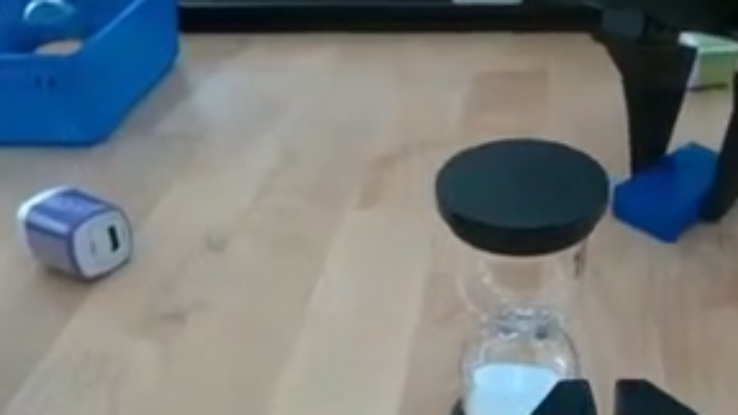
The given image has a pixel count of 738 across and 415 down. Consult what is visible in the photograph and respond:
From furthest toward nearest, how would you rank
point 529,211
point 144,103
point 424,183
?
point 144,103
point 424,183
point 529,211

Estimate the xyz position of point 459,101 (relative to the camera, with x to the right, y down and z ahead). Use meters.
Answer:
(0.055, -0.062, 0.493)

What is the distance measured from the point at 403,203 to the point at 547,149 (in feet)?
0.572

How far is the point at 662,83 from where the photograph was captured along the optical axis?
36.3 centimetres

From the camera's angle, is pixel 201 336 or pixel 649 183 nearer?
pixel 201 336

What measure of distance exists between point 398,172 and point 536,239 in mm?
229

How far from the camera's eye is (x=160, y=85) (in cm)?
55.2

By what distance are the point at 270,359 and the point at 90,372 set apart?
0.215 ft

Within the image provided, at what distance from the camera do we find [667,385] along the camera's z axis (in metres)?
0.278

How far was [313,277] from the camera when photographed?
0.359 m

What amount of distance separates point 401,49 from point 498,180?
0.361 meters

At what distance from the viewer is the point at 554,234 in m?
0.202

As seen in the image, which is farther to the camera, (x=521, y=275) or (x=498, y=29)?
(x=498, y=29)

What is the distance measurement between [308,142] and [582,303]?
199 millimetres

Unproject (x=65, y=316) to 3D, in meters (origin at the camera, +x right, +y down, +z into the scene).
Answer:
(-0.119, 0.044, 0.357)

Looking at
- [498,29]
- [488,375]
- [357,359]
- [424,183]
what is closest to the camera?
[488,375]

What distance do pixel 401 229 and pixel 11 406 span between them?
16.8 cm

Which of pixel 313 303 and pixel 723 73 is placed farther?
pixel 723 73

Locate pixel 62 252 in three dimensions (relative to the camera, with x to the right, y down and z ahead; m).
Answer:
(-0.123, 0.019, 0.368)

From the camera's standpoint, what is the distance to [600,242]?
0.356 metres

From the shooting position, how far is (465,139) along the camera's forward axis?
0.452m

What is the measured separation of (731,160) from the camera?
334mm

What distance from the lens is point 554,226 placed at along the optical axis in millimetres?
201
